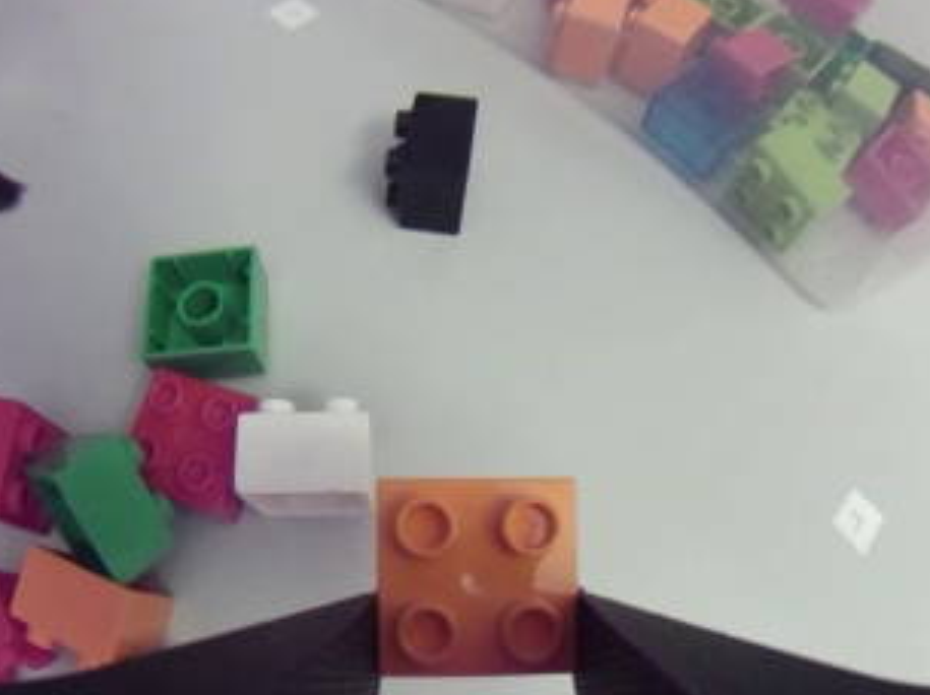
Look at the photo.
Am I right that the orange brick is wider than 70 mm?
No.

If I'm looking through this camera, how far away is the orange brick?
Roughly 103 mm.

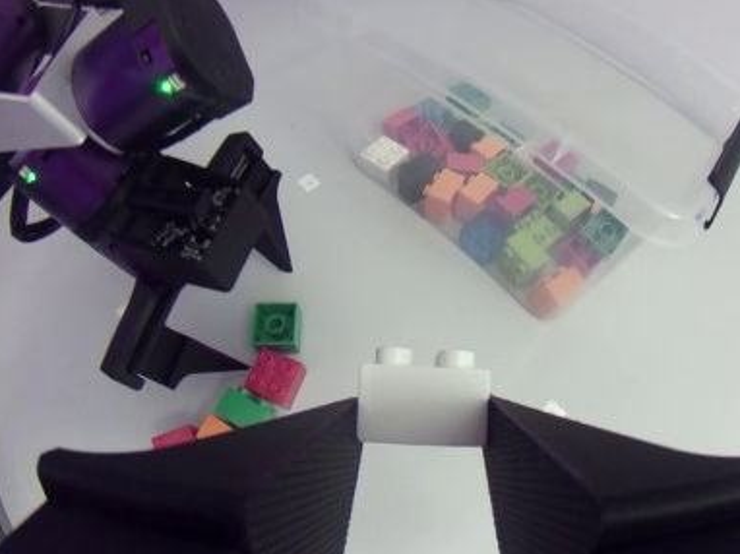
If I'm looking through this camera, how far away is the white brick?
Roughly 100 mm.

